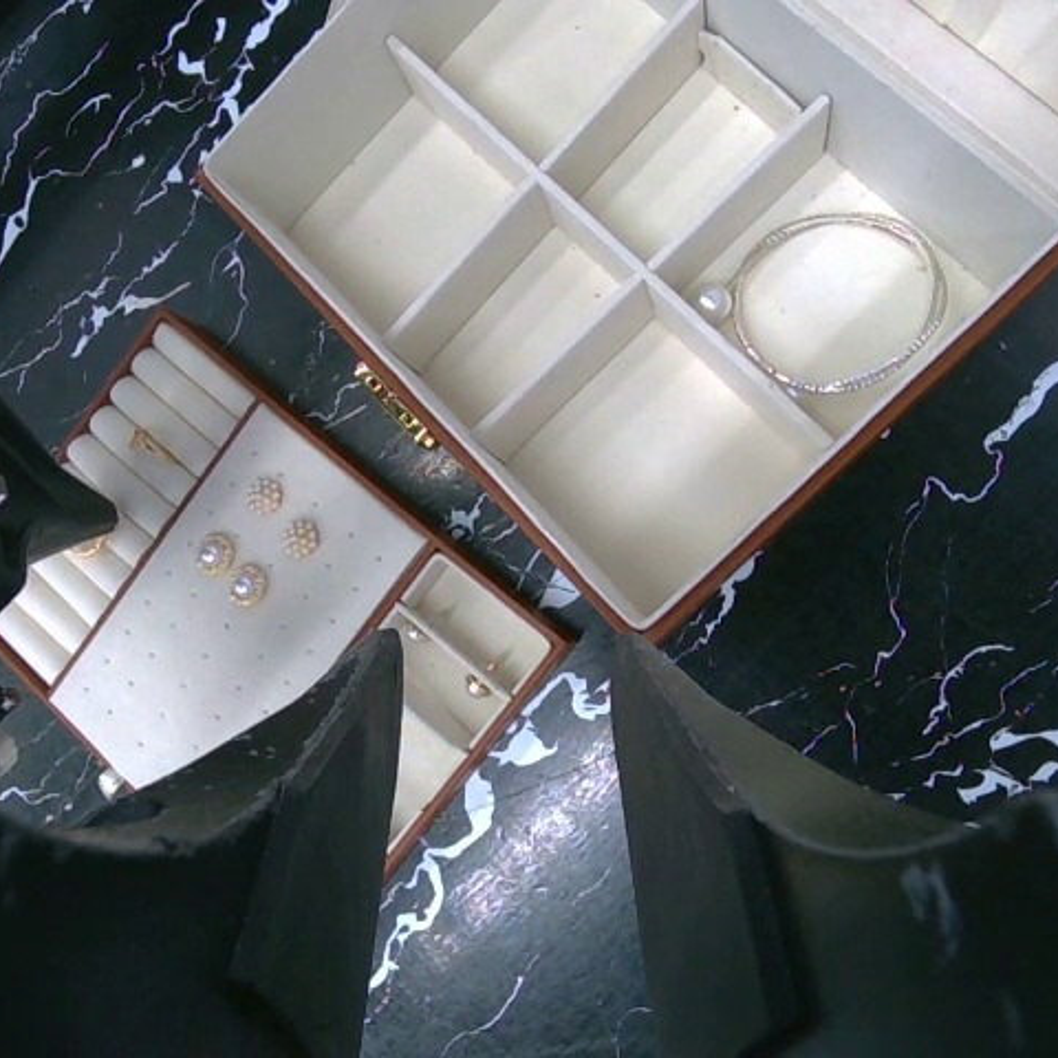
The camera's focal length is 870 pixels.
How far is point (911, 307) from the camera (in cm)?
29.5
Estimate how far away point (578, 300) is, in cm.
32.4
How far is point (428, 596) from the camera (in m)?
0.318
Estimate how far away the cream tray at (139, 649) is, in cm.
34.2
